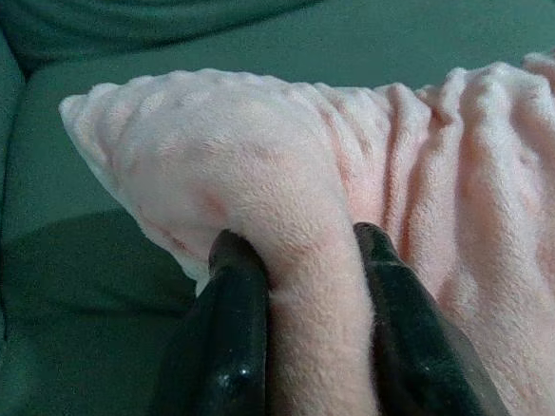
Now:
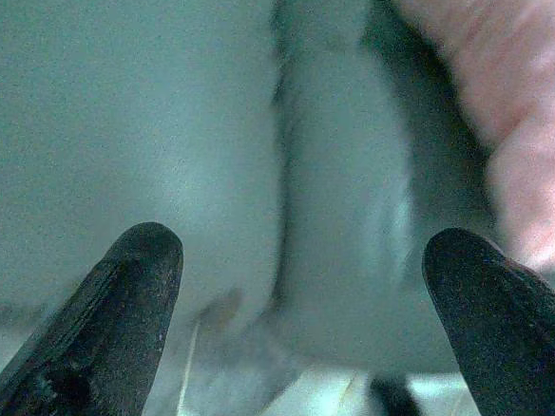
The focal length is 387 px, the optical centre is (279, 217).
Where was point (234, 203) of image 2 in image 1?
out of view
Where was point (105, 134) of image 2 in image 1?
out of view
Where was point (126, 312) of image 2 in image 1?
on the gripper
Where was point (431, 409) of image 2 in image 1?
out of view
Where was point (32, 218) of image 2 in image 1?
out of view
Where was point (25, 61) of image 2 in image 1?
out of view
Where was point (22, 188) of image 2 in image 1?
out of view
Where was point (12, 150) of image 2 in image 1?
out of view
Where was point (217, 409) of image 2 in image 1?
out of view
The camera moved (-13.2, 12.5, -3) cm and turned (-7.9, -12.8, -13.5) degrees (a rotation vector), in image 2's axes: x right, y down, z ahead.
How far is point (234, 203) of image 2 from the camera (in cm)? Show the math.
In image 1: out of view, so can't triangulate
Estimated depth: about 19.9 cm
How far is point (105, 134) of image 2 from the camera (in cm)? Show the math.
In image 1: out of view, so can't triangulate
Estimated depth: about 16.6 cm
